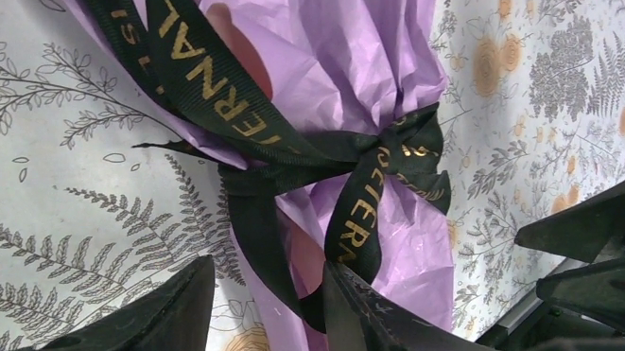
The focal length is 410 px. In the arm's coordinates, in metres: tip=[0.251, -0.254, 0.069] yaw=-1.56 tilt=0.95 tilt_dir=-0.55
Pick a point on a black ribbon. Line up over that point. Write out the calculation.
Black ribbon: pixel (179, 61)
Going straight down, the gripper lands at: (253, 267)
Offset right in the image ≈ -0.038 m
Offset up in the image ≈ 0.065 m
Image right, in the arm's axes = (cos(yaw), sin(yaw)) = (cos(-1.56), sin(-1.56)) = (0.011, -1.000)
Image up, in the arm's axes = (-sin(yaw), cos(yaw)) = (1.000, 0.011)
Move = offset right × image right + offset up × image up = -0.038 × (0.011, -1.000) + 0.065 × (1.000, 0.011) = (0.065, 0.039) m
Target = tip + move = (0.251, -0.254) + (0.065, 0.039) = (0.316, -0.215) m
Distance to move = √(0.065² + 0.039²) = 0.076 m
Lined up before the move (within 0.02 m)? 0.076 ≥ 0.02, so no
